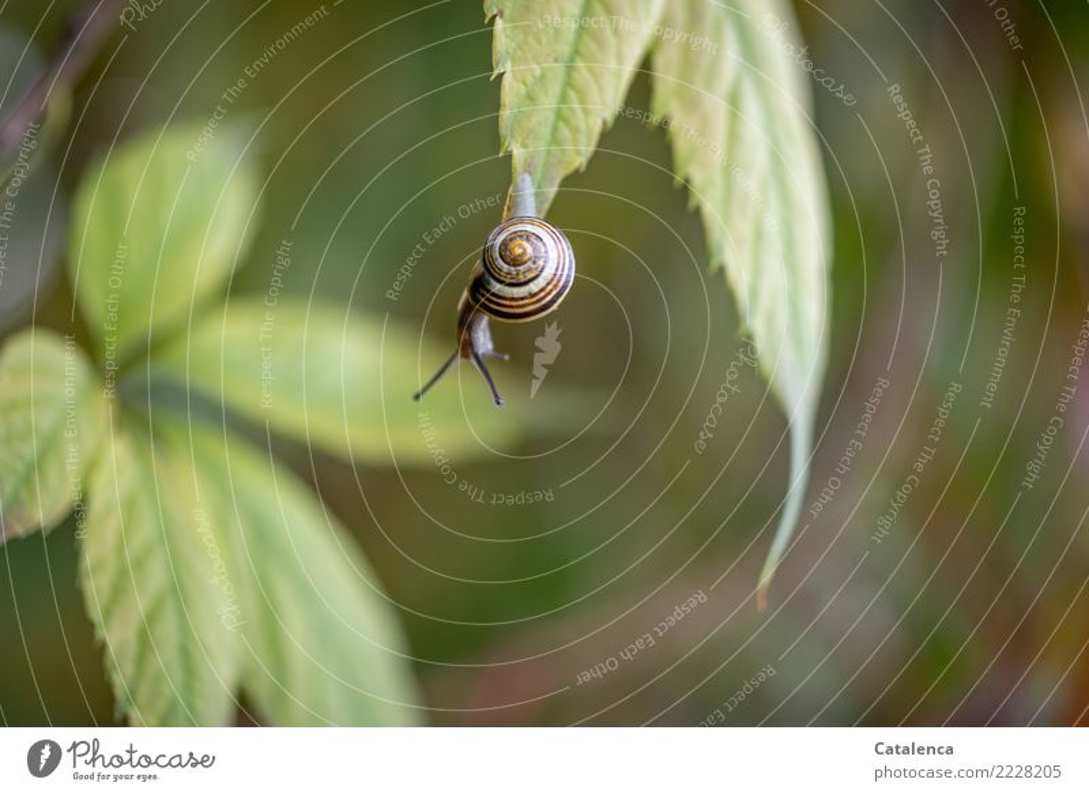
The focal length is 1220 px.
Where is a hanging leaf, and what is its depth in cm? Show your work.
Location: (159, 587)
Opposite edges: (127, 429), (187, 723)
Apparent span = sqrt((187 - 127)^2 + (723 - 429)^2) = 300 px
Physical span: about 5.5 cm
Distance from the camera = focal length * physical span / apparent span = 1220 * 5.5 / 300 = 22.4 cm
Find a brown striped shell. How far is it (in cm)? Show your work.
Location: (523, 271)
Opposite edges: (486, 313), (558, 229)
Apparent span = sqrt((558 - 486)^2 + (313 - 229)^2) = 111 px
Physical span: about 2.0 cm
Distance from the camera = focal length * physical span / apparent span = 1220 * 2.0 / 111 = 22.0 cm
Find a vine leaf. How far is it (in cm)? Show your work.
Location: (338, 380)
Opposite edges: (170, 343), (538, 425)
Apparent span = sqrt((538 - 170)^2 + (425 - 343)^2) = 377 px
Physical span: about 7.5 cm
Distance from the camera = focal length * physical span / apparent span = 1220 * 7.5 / 377 = 24.3 cm
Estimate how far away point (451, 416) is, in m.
0.254
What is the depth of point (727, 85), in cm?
19.2
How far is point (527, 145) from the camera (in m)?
0.178
